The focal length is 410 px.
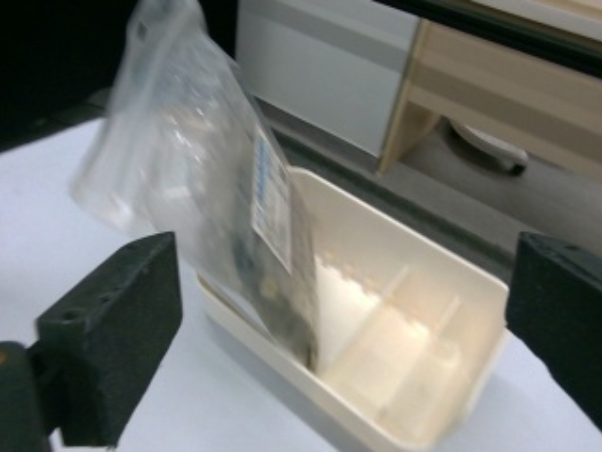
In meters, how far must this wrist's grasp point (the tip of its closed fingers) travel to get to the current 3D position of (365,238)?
0.270

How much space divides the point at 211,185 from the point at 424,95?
1.343 metres

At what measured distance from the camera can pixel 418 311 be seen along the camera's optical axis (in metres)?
0.376

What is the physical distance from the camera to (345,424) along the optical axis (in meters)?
0.296

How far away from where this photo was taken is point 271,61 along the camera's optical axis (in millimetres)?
1670

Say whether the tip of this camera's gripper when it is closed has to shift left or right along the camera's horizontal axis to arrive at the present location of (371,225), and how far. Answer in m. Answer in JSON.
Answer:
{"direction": "right", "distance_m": 0.052}

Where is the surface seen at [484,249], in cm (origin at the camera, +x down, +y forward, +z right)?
(8.1, 138.9, 63.2)

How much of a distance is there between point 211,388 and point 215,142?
19.8 cm

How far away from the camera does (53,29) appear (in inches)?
51.92

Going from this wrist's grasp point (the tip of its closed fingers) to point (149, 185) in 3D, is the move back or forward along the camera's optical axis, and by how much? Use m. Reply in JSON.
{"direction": "forward", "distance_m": 0.063}

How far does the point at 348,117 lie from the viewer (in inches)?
62.60

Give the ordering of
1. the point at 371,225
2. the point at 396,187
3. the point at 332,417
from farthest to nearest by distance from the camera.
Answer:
the point at 396,187
the point at 371,225
the point at 332,417

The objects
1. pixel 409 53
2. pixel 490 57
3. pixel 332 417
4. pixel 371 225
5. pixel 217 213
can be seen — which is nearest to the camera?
pixel 217 213

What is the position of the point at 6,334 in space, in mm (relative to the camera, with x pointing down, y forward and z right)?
(88, 332, -238)

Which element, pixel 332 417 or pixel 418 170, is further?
pixel 418 170

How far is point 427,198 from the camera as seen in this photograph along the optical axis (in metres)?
1.559

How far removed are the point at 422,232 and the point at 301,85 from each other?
75.8 centimetres

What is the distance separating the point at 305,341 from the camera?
298 mm

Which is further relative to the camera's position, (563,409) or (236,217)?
(563,409)

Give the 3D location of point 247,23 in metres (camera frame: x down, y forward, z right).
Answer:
(-0.812, 1.637, -0.214)

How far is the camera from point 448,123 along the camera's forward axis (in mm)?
1996

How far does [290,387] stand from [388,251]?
143 millimetres

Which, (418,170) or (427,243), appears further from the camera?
(418,170)

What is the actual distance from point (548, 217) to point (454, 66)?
71.8 cm

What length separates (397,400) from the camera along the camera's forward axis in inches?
12.88

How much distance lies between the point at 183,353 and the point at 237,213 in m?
0.163

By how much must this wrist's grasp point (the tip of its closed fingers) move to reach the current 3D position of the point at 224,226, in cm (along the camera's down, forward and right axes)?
(-0.8, 10.8, -5.2)
